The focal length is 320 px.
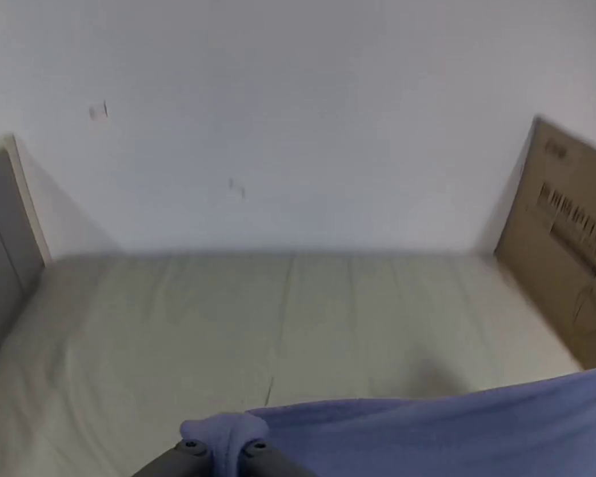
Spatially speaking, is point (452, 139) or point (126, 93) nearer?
point (126, 93)

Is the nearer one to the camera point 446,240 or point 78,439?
point 78,439

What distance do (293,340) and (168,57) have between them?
26.76 inches

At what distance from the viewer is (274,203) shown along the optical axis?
0.862 m

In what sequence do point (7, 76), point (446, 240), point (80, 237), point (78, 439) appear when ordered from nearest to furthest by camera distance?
point (78, 439) < point (7, 76) < point (80, 237) < point (446, 240)

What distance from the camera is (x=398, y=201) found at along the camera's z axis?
922mm

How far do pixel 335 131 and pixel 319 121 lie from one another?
1.86 inches

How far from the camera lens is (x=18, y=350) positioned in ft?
1.571

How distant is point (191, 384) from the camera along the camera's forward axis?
502 mm

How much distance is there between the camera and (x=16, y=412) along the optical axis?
1.181 ft

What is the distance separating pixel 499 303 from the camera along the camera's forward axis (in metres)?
0.824

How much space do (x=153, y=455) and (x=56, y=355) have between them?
0.312 m

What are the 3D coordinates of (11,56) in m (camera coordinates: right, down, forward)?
(-0.660, -0.501, 0.512)

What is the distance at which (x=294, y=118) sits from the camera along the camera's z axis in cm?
76.3

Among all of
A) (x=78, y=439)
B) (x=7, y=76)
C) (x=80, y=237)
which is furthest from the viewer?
(x=80, y=237)

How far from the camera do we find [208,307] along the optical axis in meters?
0.678

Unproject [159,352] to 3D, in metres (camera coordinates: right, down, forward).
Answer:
(-0.261, 0.215, 0.550)

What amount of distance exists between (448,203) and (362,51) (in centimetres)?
50.8

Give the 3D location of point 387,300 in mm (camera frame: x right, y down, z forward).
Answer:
(221, 145, 772)

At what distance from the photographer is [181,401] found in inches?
18.43

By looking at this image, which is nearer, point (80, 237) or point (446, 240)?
point (80, 237)

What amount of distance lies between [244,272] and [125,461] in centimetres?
52.4

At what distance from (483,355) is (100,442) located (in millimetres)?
788
